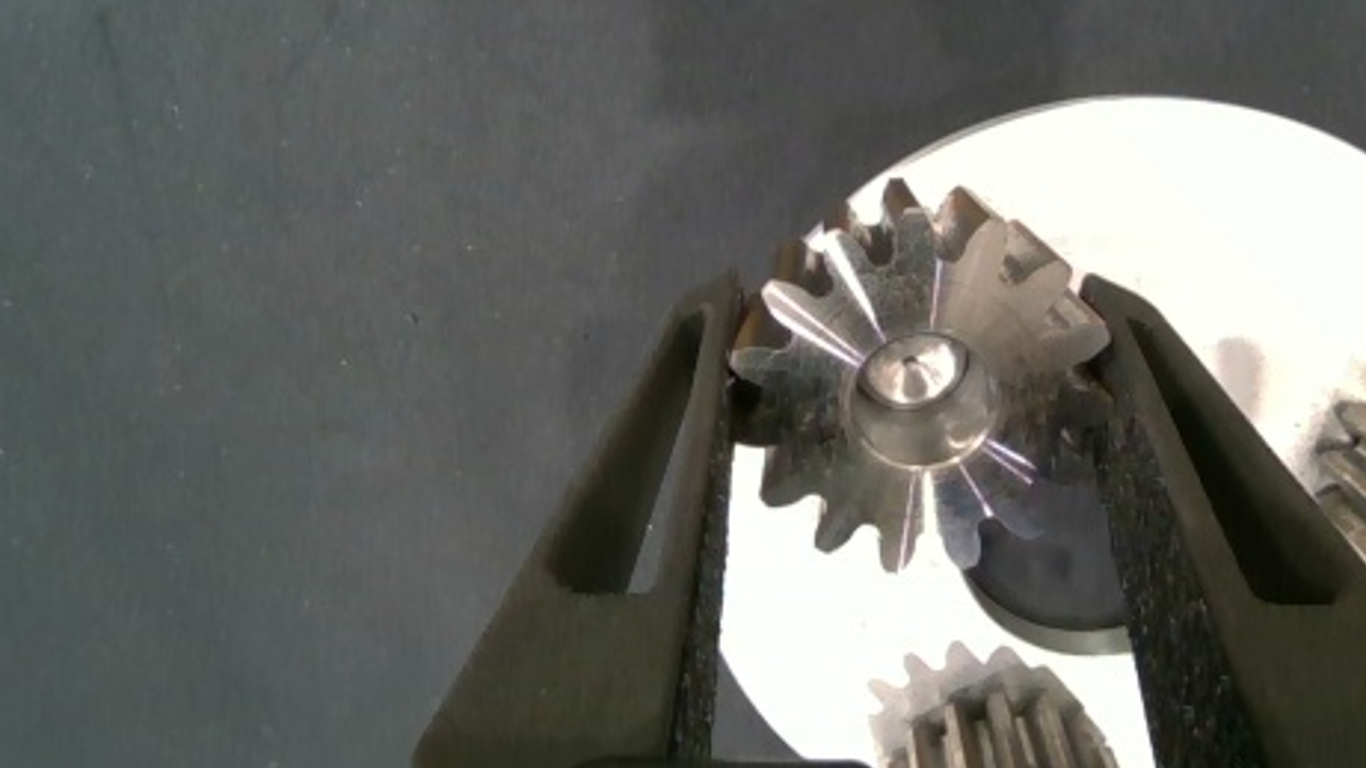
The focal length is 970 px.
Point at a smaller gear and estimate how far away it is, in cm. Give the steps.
Location: (994, 751)
Edge pixels: (878, 748), (1106, 748)
Size in pixels = 1106 - 878 = 228 px
Real size ≈ 3.8 cm
Distance = focal length × real size / size in pixels = 970 × 3.8 / 228 = 16.2 cm
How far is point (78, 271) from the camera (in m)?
0.15
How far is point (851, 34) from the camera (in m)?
0.14
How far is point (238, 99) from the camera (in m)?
0.14
